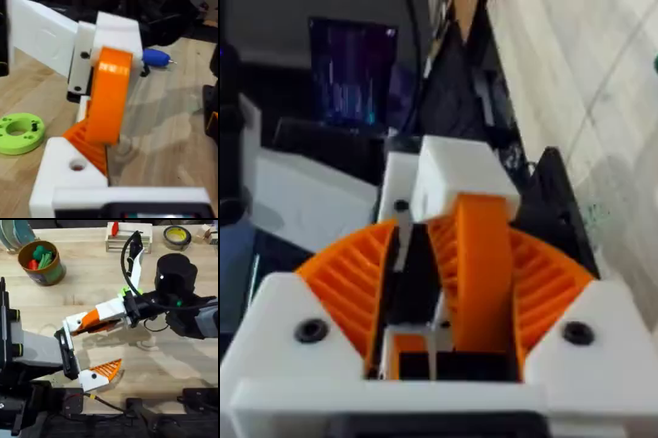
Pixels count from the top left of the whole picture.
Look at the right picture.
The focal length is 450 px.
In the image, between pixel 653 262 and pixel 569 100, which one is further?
pixel 569 100

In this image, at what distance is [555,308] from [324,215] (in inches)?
6.40

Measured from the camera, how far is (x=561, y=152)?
1.506ft

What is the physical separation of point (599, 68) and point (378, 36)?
1.60 metres

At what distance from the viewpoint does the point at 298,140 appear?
284mm

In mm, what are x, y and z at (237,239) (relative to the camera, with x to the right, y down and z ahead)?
(-1657, 165, 3650)

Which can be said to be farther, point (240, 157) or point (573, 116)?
point (573, 116)

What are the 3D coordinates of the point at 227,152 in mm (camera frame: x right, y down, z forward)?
(-129, -41, 271)

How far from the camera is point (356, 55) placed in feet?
6.15

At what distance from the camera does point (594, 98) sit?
1.314 feet

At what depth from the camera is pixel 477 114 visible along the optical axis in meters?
0.69

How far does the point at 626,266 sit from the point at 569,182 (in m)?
0.12

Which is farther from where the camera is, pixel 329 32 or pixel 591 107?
pixel 329 32

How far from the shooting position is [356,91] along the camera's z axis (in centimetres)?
201.2

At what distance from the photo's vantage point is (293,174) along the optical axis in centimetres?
26.5

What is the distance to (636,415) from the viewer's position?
0.387ft

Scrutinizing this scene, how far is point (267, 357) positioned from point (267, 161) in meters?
0.17

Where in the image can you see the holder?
[446, 179]
